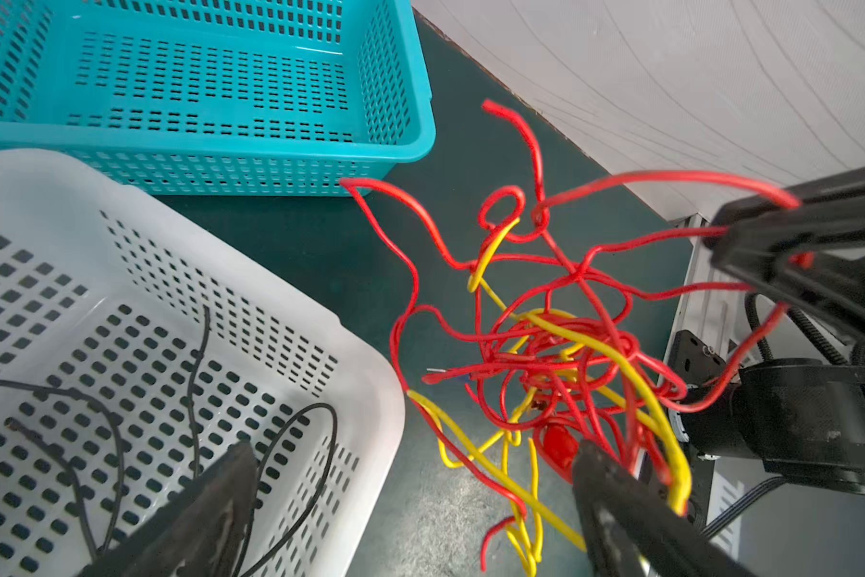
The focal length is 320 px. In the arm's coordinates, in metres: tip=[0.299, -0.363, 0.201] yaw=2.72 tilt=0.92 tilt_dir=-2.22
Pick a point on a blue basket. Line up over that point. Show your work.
Blue basket: at (202, 97)
Going straight down, the gripper lands at: (367, 448)
Offset right in the image ≈ -0.173 m
Offset up in the image ≈ 0.302 m
Image right, in the arm's axes = (cos(yaw), sin(yaw)) = (cos(2.72), sin(2.72)) = (-0.912, 0.409)
Image up, in the arm's axes = (-sin(yaw), cos(yaw)) = (-0.409, -0.912)
Move = offset right × image right + offset up × image up = -0.173 × (-0.912, 0.409) + 0.302 × (-0.409, -0.912) = (0.034, -0.346) m
Goal = tip + move = (0.299, -0.363) + (0.034, -0.346) = (0.333, -0.709) m
Distance to move = √(0.034² + (-0.346)²) = 0.348 m
Lined up before moving (within 0.02 m)? 0.348 ≥ 0.02, so no
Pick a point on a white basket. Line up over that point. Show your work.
White basket: at (90, 273)
Going straight down, the gripper lands at: (367, 448)
Offset right in the image ≈ -0.193 m
Offset up in the image ≈ 0.104 m
Image right, in the arm's axes = (cos(yaw), sin(yaw)) = (cos(2.72), sin(2.72)) = (-0.912, 0.409)
Image up, in the arm's axes = (-sin(yaw), cos(yaw)) = (-0.409, -0.912)
Move = offset right × image right + offset up × image up = -0.193 × (-0.912, 0.409) + 0.104 × (-0.409, -0.912) = (0.133, -0.174) m
Goal = tip + move = (0.299, -0.363) + (0.133, -0.174) = (0.432, -0.537) m
Distance to move = √(0.133² + (-0.174)²) = 0.219 m
Lined up before moving (within 0.02 m)? 0.219 ≥ 0.02, so no
